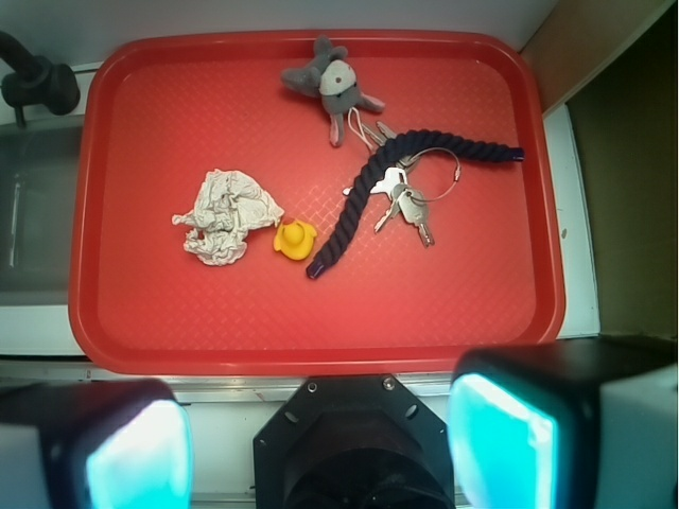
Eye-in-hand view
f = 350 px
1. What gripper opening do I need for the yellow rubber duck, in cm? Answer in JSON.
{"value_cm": 3.2}
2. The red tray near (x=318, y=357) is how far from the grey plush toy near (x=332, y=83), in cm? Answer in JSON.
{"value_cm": 22.0}
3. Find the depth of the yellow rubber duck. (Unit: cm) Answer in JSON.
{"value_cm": 27.8}
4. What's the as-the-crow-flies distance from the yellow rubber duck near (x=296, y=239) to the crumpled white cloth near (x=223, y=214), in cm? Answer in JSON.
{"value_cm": 6.1}
